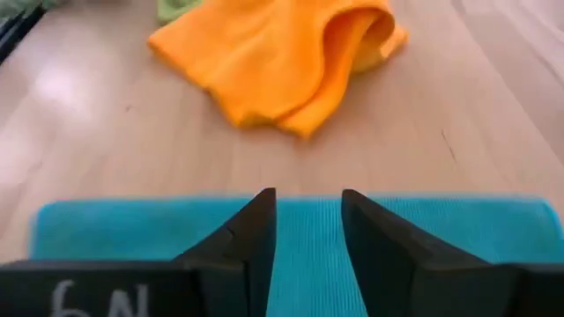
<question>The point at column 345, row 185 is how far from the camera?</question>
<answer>0.194 metres</answer>
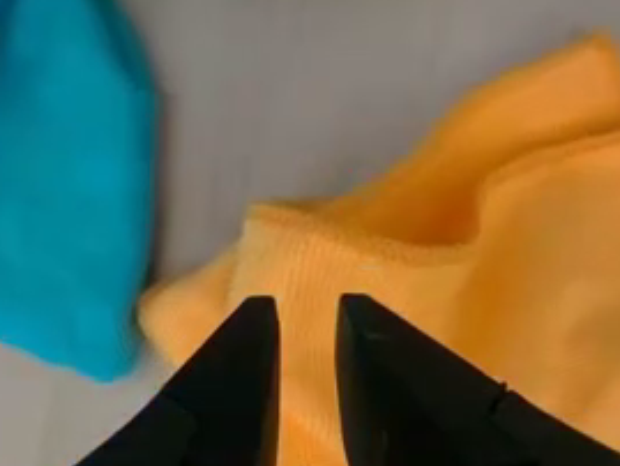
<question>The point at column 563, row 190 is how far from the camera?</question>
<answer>0.210 metres</answer>
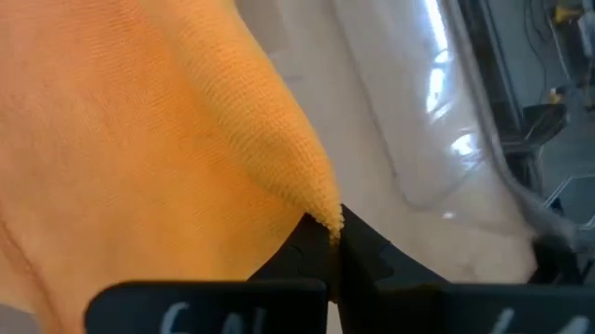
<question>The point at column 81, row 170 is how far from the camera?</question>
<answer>0.138 metres</answer>
